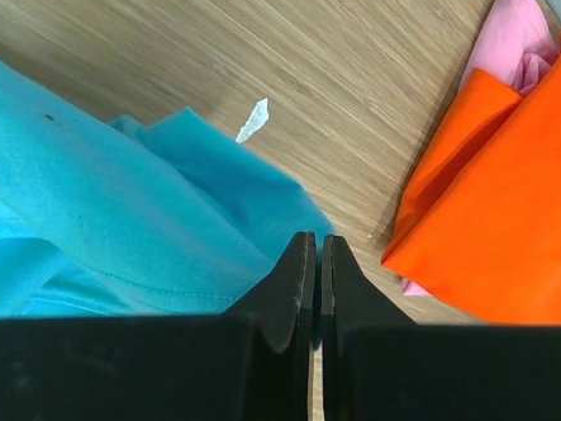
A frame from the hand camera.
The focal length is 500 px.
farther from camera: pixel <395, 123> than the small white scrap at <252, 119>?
yes
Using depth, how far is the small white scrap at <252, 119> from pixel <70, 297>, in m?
~0.125 metres
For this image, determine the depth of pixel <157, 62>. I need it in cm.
~23.9 centimetres
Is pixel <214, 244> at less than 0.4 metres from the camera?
yes
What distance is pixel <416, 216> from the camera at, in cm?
~32.1 centimetres
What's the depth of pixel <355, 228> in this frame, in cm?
~32.5 centimetres
